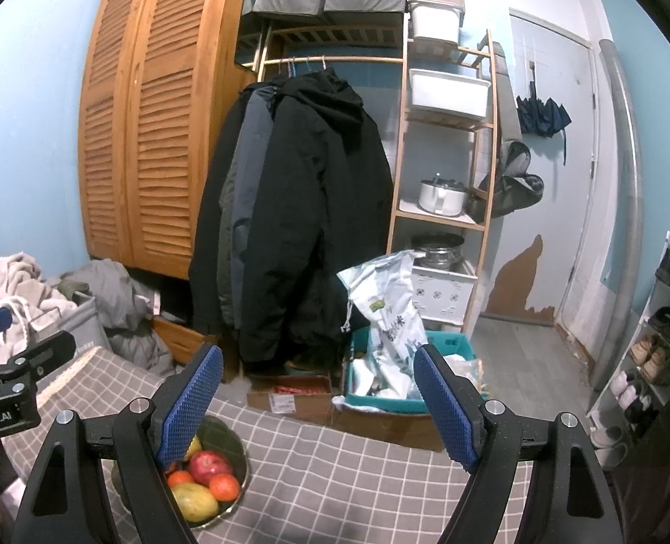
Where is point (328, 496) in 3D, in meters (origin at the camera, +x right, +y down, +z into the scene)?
(-0.005, 0.350, 0.350)

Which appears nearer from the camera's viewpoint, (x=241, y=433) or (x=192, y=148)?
(x=241, y=433)

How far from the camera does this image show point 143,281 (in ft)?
3.255

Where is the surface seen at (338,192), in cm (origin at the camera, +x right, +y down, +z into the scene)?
(0.8, -19.0, 67.4)

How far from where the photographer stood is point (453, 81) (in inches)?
23.59

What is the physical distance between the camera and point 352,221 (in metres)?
0.702

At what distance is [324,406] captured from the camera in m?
0.824

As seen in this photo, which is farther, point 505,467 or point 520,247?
point 520,247

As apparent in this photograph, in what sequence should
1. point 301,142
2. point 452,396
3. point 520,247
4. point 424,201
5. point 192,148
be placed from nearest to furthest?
point 452,396, point 301,142, point 192,148, point 424,201, point 520,247

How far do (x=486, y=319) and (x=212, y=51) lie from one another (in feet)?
6.299

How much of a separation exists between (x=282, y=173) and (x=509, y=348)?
1466mm

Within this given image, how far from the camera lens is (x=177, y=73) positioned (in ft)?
1.996

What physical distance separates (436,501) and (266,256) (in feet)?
1.984

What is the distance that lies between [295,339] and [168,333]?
557mm

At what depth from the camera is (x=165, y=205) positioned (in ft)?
2.538

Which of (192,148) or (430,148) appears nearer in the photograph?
(192,148)

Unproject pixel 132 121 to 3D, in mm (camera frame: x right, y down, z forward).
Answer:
(-667, -508, 686)

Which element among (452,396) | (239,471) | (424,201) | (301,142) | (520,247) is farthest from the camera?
(520,247)

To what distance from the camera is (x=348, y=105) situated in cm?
68.2

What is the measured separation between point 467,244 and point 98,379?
4.152 ft

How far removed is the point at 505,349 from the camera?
1.346 meters

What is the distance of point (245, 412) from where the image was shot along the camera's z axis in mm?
486

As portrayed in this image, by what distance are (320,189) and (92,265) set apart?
2.846 feet
